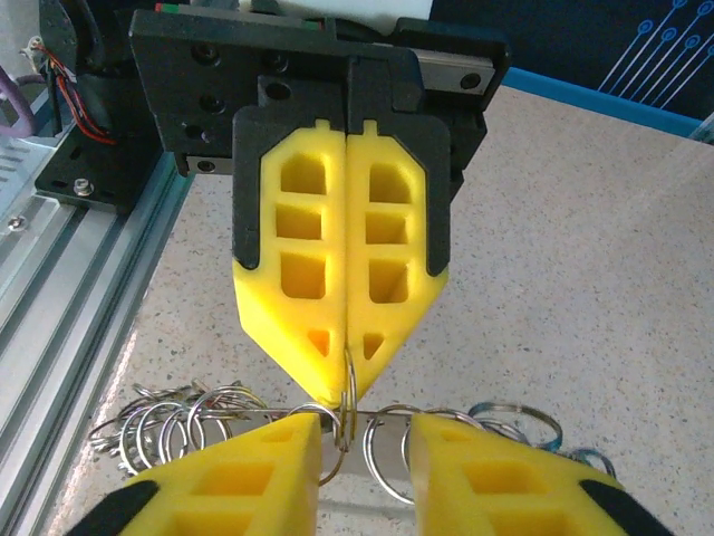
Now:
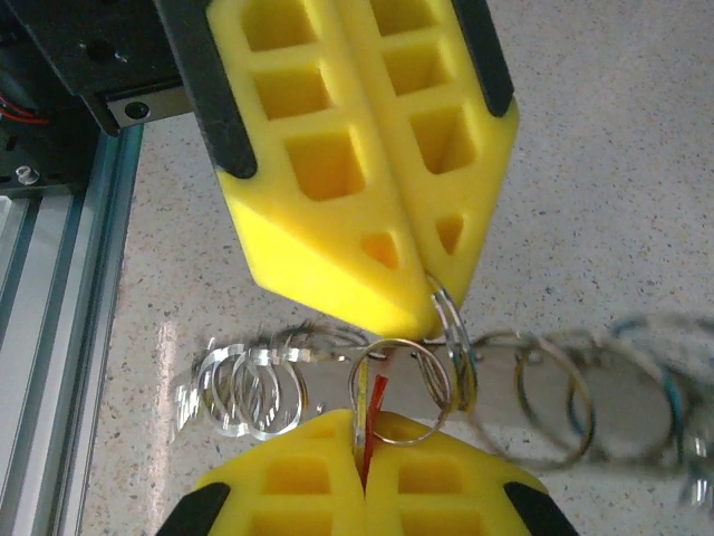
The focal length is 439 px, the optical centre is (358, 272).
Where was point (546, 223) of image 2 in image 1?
[527, 360]
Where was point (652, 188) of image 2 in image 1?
[623, 352]
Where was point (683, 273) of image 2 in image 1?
[634, 437]
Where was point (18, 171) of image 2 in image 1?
[76, 182]
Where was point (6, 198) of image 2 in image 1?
[56, 201]
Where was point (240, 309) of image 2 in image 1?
[241, 367]
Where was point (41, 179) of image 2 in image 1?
[94, 194]
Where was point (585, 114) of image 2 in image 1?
[580, 269]
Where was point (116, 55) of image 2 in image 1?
moved
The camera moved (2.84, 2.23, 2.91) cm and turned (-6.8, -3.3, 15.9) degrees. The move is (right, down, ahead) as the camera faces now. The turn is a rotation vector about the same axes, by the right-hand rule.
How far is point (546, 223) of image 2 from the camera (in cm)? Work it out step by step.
Same point in image 1: (527, 360)
Lens distortion: small
With the camera's turn undone = (527, 360) rotated by (6.8, 3.3, -15.9) degrees = (565, 255)
Shift in y = 255 - 223 = 32 px
Pixels from centre = 255 - 272 = -17 px
Depth = (focal length * move down - pixels from centre * move ahead) / shift = (439 * 2.23 - (-17) * 2.91) / 32 = (978.97 - (-49.47)) / 32 = 1028.44 / 32 = 32.1 cm
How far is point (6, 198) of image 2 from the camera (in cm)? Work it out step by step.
Same point in image 1: (56, 201)
Lens distortion: small
With the camera's turn undone = (56, 201) rotated by (6.8, 3.3, -15.9) degrees = (73, 232)
Shift in x = 73 - 6 = 67 px
Pixels from centre = 73 - 358 = -285 px
Depth = (focal length * move right - pixels from centre * move ahead) / shift = (439 * 2.84 - (-285) * 2.91) / 67 = (1246.76 - (-829.35)) / 67 = 2076.11 / 67 = 31.0 cm
